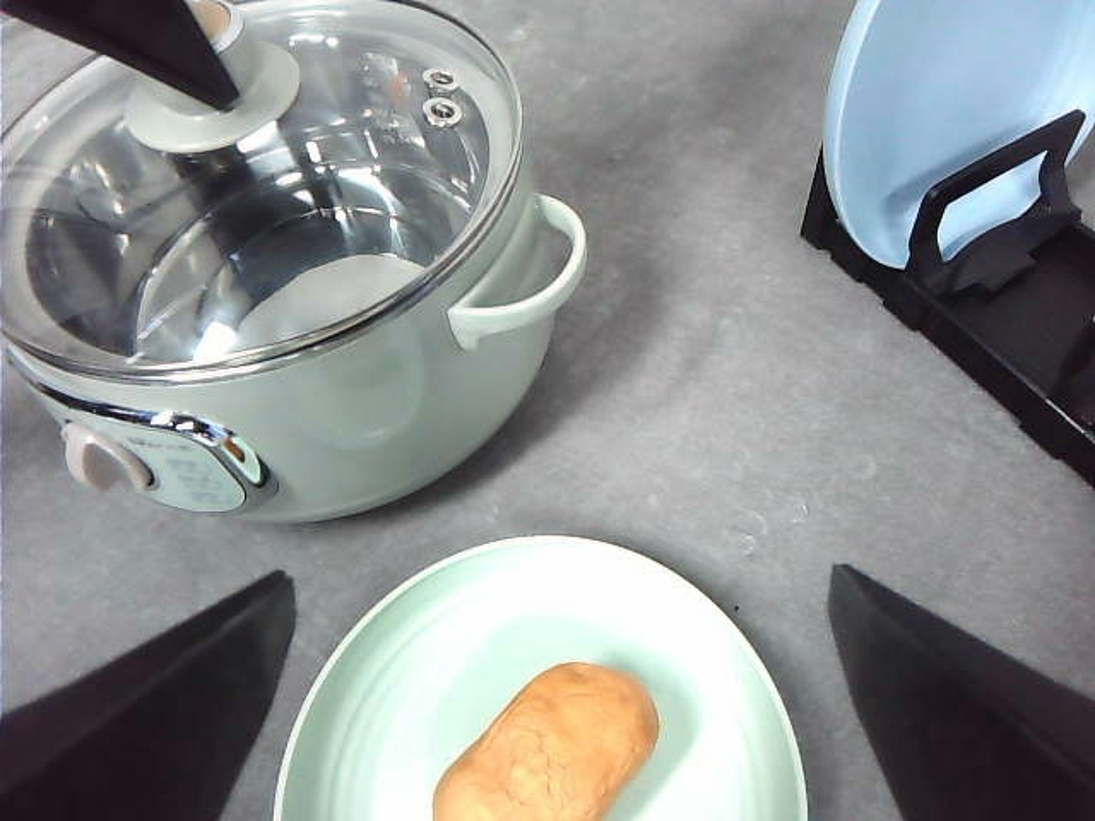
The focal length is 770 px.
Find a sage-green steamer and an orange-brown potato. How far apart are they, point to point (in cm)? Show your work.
Sage-green steamer: at (377, 411), depth ≈ 31.2 cm
Orange-brown potato: at (548, 743), depth ≈ 27.1 cm
Difference across the image ≈ 13.5 cm
Depth difference = 31.2 − 27.1 = 4.1 cm
Distance = √(difference across the image² + depth difference²) = √(13.5² + 4.1²) = 14.1 cm
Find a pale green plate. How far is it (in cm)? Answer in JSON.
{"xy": [428, 649], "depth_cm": 33.9}
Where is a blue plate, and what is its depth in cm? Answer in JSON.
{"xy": [941, 120], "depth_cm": 40.4}
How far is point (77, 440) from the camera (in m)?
0.304
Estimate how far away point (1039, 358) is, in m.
0.401
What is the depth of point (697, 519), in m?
0.375
